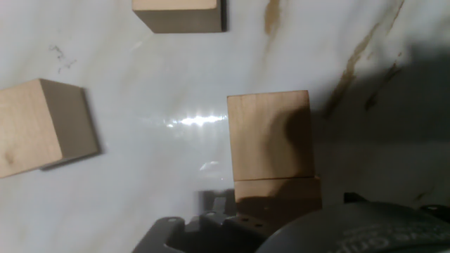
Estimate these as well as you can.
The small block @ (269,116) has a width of 0.046 m.
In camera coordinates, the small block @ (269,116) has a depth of 0.184 m.
